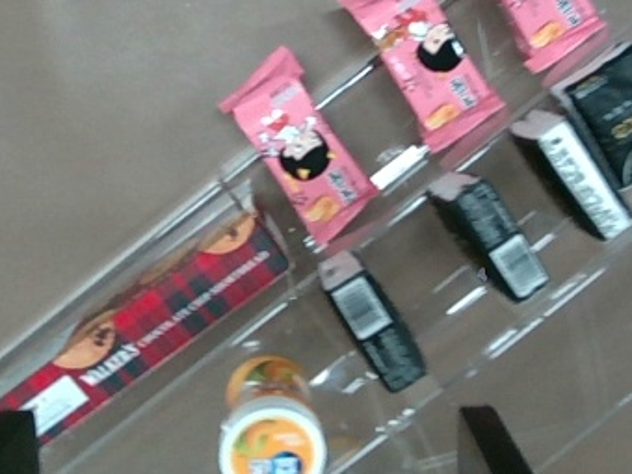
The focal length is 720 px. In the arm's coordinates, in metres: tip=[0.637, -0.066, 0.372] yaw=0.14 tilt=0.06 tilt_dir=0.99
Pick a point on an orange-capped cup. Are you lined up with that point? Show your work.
Orange-capped cup: at (270, 441)
Going straight down, the gripper lands at: (270, 199)
Gap right in the picture ≈ -0.001 m
Gap up in the picture ≈ -0.108 m
Picture right, in the arm's axes = (cos(yaw), sin(yaw)) = (cos(0.14), sin(0.14)) = (0.990, 0.140)
Picture up, in the arm's axes = (-sin(yaw), cos(yaw)) = (-0.140, 0.990)
Move = gap right × picture right + gap up × picture up = -0.001 × (0.990, 0.140) + (-0.108) × (-0.140, 0.990) = (0.014, -0.107) m
New position = tip + move = (0.637, -0.066) + (0.014, -0.107) = (0.651, -0.173) m
Distance to move = √(0.014² + (-0.107)²) = 0.108 m
Lined up (within 0.02 m)? 0.108 ≥ 0.02, so no
